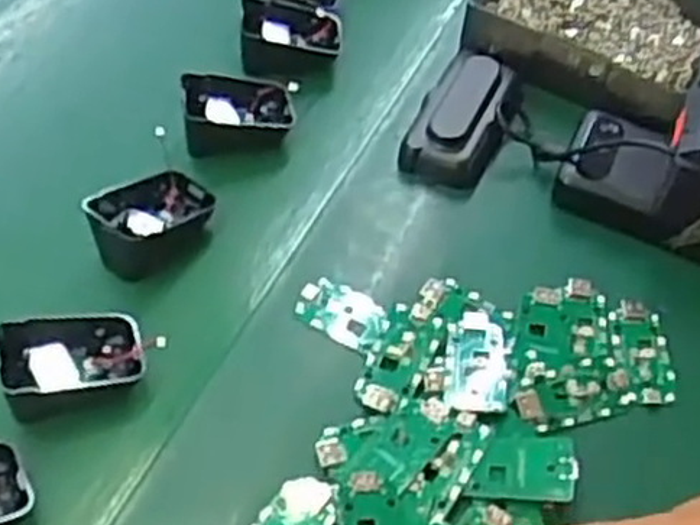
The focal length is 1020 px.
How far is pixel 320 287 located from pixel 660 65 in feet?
0.916

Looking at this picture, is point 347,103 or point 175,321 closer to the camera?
point 175,321

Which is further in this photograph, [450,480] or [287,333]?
[287,333]

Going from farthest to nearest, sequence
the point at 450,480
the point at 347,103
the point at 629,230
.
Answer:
the point at 347,103, the point at 629,230, the point at 450,480

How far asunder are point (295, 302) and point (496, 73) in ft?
0.697

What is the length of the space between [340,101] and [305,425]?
0.247 meters

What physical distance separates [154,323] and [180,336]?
2.0cm

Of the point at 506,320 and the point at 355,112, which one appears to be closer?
the point at 506,320

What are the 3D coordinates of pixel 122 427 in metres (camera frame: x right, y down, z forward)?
(-0.113, 0.082, 0.519)

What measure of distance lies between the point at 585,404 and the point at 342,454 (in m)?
0.132

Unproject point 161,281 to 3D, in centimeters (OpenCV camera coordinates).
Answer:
(-10.6, 1.0, 58.0)

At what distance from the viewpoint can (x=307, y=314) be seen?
22.00 inches

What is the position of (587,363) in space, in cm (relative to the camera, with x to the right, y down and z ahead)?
(12.8, 5.4, 54.5)

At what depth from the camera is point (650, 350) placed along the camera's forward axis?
1.835 feet

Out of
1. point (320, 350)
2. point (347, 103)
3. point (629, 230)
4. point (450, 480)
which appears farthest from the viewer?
point (347, 103)

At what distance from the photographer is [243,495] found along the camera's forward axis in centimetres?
49.3

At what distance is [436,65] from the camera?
68.1 cm

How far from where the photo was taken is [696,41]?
0.691m

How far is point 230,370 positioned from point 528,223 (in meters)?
0.207

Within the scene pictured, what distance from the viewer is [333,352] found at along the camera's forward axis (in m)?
0.544

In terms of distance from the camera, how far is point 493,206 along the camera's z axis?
627mm

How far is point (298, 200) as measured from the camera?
621 millimetres

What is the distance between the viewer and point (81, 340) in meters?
0.531
